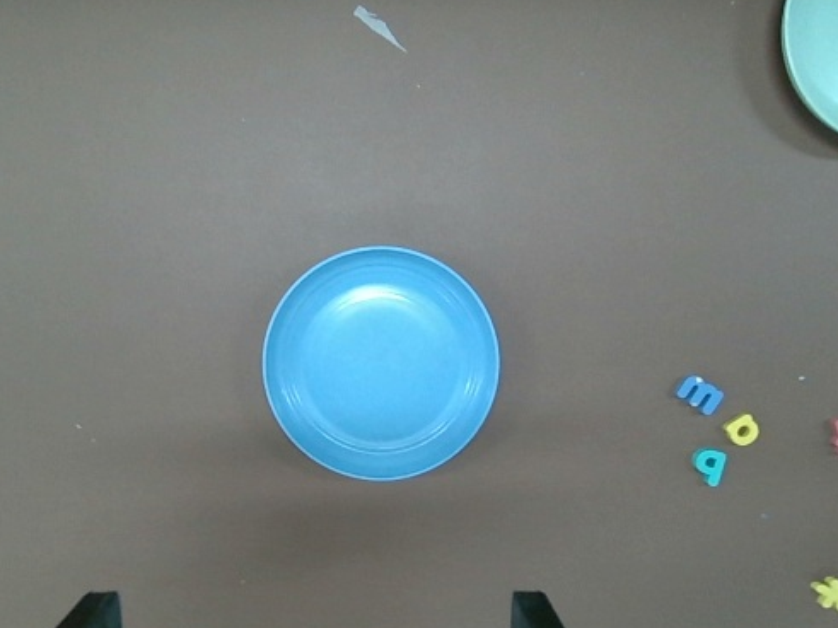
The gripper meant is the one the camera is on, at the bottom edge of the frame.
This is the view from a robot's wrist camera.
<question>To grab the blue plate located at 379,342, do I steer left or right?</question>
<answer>right</answer>
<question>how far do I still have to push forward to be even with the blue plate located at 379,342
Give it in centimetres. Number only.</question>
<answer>40.5</answer>
